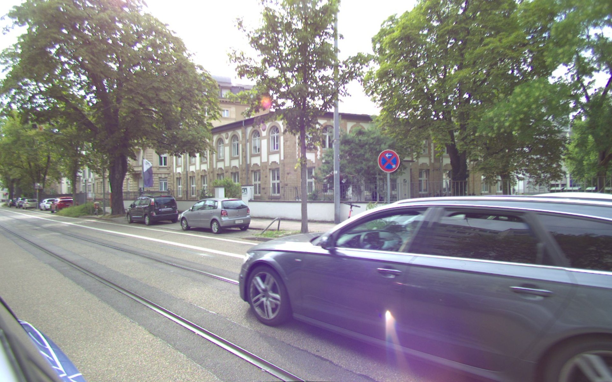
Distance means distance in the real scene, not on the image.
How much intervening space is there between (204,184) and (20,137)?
25.7 meters

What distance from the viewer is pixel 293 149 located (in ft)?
83.3

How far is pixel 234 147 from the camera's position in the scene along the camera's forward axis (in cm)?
3119

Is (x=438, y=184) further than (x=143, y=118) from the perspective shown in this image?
Yes

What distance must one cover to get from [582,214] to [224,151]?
31.1m

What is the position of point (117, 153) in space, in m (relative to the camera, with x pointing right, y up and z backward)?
(-12.67, 2.46, -21.87)

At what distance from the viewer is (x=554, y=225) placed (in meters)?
2.05

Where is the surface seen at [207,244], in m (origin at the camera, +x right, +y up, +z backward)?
(-2.94, -1.68, -10.03)

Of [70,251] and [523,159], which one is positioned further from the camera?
[523,159]

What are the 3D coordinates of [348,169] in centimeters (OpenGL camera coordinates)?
(284, 118, -1899)

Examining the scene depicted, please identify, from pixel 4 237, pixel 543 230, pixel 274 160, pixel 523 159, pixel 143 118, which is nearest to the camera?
pixel 543 230

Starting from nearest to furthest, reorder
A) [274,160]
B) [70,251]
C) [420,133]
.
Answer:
[70,251] → [420,133] → [274,160]

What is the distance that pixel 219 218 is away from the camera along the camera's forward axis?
1286 cm

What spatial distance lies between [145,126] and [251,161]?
10.8m

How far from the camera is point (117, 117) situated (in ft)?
77.1

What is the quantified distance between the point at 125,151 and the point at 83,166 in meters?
12.3

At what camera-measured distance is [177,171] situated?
3811 cm

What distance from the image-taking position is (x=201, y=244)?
9972mm

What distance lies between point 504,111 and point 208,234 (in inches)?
589

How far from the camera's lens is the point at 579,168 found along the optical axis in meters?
41.6

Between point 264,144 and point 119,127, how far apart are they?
428 inches

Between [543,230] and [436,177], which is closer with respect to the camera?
[543,230]

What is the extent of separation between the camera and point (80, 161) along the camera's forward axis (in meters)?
29.9
